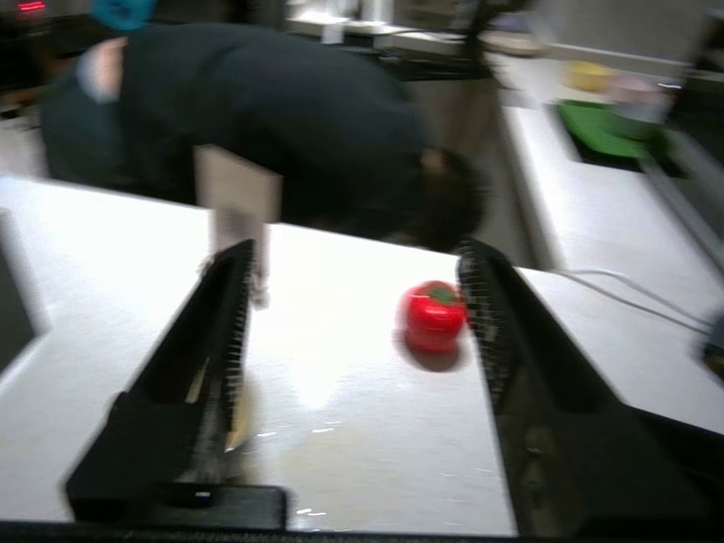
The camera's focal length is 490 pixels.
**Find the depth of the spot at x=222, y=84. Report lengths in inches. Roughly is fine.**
28in

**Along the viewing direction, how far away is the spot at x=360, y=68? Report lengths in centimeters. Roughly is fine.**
84cm

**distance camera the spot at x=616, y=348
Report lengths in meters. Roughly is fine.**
0.58m

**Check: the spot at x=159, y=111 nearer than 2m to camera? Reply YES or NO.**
YES

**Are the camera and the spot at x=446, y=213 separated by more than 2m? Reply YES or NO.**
NO

